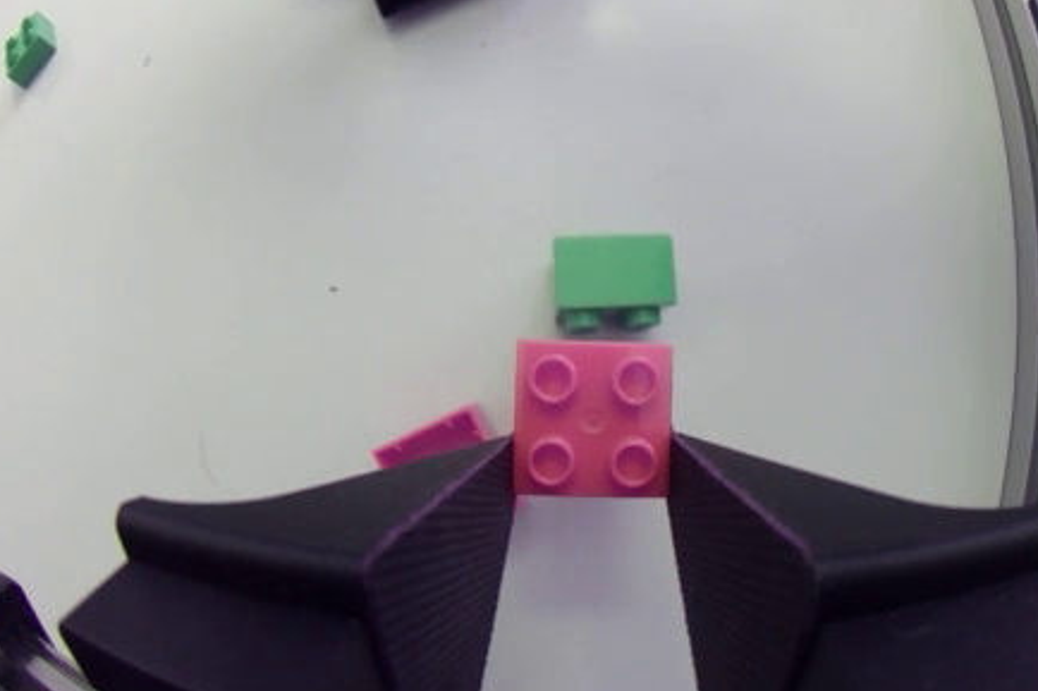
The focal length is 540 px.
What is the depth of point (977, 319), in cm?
18.2
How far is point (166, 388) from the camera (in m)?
0.152
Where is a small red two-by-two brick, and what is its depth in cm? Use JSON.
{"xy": [594, 419], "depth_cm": 10.5}
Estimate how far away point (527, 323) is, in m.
0.166
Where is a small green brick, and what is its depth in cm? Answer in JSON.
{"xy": [613, 280], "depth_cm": 13.9}
